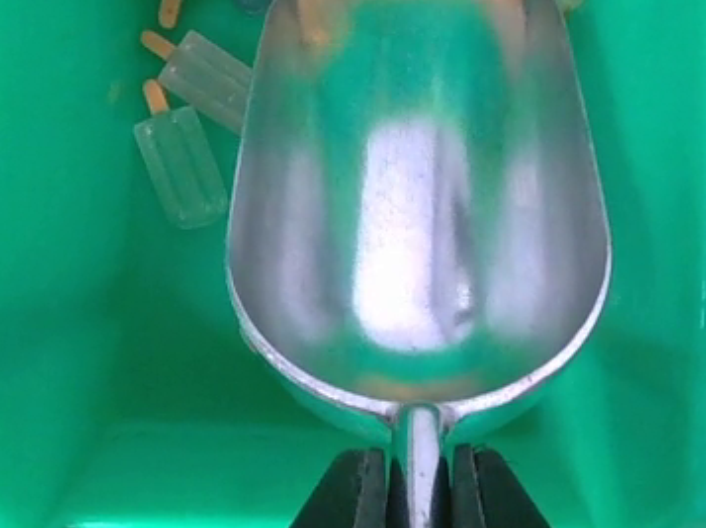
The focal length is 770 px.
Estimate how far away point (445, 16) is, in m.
0.125
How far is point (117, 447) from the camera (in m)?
0.161
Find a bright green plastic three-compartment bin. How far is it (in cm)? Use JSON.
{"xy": [36, 406], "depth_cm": 13.0}
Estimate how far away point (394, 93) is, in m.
0.120
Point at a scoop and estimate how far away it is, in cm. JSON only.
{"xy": [418, 236], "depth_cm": 11.1}
